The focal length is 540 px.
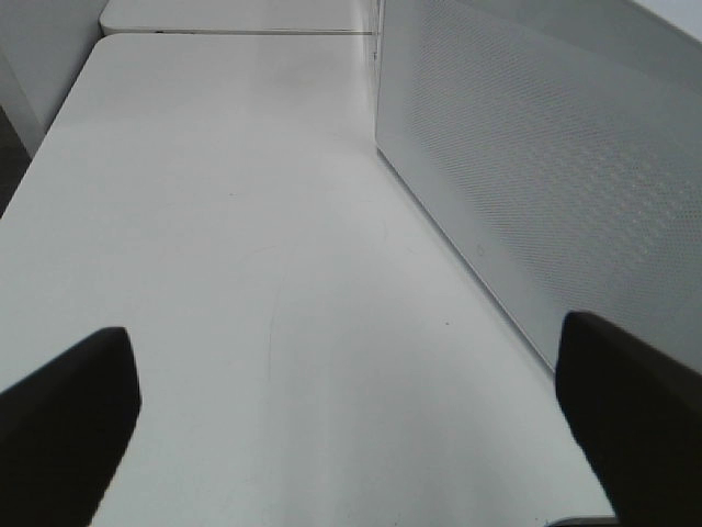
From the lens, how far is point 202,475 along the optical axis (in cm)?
34.6

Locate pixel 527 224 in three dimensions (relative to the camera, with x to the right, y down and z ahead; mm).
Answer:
(116, -10, 354)

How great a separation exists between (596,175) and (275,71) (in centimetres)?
44.1

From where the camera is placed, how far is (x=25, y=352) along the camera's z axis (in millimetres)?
400

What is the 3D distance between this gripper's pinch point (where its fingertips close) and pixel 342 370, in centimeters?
28.0

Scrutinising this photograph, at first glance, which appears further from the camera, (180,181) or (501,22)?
(180,181)

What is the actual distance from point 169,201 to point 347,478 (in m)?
0.293

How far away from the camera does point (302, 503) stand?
33.6cm

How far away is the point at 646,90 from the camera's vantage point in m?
0.241

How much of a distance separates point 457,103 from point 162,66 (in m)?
0.406

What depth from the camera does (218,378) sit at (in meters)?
0.389

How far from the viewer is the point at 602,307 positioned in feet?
1.030

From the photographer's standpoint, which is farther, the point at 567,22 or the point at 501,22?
the point at 501,22

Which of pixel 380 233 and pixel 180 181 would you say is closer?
pixel 380 233

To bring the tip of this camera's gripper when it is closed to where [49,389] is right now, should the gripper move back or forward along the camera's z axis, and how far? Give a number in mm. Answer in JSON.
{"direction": "back", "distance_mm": 30}

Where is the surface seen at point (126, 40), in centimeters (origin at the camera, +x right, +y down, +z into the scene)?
(-27.5, -24.7, 67.6)

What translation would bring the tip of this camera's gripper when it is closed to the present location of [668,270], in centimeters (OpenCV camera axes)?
(15.4, -1.7, 14.3)

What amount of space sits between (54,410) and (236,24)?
0.687m

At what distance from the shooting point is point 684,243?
25.0 centimetres

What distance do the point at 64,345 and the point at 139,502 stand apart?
13.5cm

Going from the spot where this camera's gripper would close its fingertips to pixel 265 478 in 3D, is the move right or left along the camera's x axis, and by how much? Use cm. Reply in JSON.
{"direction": "left", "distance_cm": 5.3}

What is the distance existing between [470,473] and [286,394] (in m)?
0.132

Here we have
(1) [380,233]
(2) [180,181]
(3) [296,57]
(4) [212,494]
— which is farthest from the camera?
(3) [296,57]

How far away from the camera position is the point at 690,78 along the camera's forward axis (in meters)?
0.220

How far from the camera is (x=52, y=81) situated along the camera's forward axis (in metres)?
0.582

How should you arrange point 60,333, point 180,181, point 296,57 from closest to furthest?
1. point 60,333
2. point 180,181
3. point 296,57

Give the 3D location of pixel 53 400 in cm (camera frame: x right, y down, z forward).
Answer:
(-4.9, 2.6, 9.0)
